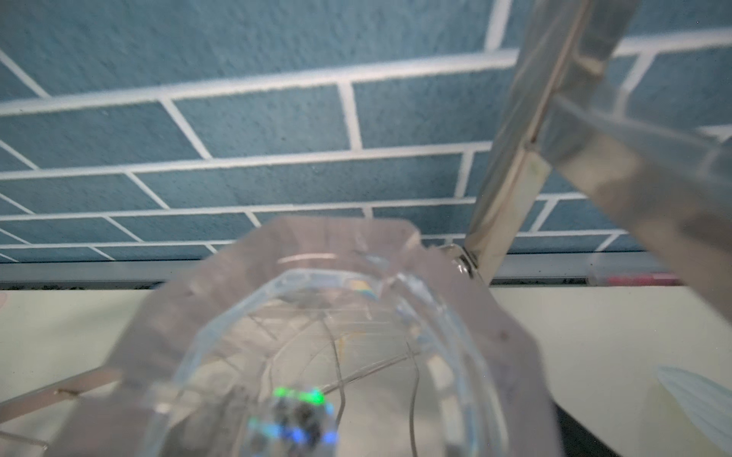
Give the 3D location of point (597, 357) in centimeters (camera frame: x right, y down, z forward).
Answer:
(13.8, 6.8, 15.8)

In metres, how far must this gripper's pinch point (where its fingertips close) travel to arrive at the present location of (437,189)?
0.119

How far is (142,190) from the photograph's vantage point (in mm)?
185

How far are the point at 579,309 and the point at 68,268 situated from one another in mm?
452

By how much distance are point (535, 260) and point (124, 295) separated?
0.346m

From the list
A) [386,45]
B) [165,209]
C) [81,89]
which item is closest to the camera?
[386,45]

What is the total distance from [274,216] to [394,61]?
0.447ft

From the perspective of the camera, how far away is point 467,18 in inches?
3.89

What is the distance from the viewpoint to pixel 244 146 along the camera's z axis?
0.150 m

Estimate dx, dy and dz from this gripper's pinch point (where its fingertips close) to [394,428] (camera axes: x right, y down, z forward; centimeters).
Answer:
(1.4, 5.2, 5.5)

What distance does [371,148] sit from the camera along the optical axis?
147 mm

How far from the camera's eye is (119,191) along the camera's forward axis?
0.610ft

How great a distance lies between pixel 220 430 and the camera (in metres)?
0.074

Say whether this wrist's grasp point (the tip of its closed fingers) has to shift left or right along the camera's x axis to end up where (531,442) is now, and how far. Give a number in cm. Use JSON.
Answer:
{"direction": "right", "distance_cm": 4.1}

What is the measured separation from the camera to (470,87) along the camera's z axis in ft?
0.388

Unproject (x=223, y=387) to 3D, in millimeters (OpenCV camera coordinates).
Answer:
(-80, 74, 137)

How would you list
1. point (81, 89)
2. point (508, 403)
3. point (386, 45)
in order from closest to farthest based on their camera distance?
1. point (508, 403)
2. point (386, 45)
3. point (81, 89)

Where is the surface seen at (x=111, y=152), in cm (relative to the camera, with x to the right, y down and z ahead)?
(-16.1, -5.1, 15.9)

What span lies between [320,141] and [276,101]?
28 millimetres

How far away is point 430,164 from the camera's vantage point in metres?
0.154

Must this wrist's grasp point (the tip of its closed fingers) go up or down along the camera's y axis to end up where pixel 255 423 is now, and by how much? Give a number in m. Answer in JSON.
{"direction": "down", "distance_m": 0.040}

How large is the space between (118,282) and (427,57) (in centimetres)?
32.4

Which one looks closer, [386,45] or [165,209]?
[386,45]

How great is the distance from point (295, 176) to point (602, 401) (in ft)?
0.724

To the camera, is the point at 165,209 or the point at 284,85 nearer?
the point at 284,85

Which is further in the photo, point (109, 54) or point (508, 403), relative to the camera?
point (109, 54)

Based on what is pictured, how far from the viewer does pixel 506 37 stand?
0.338 ft
